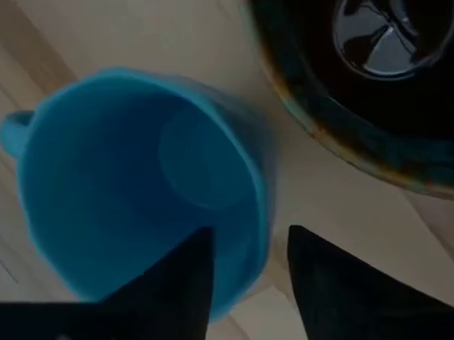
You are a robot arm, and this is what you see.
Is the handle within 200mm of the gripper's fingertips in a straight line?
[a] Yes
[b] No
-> a
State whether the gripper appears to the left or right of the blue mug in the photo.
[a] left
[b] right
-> b
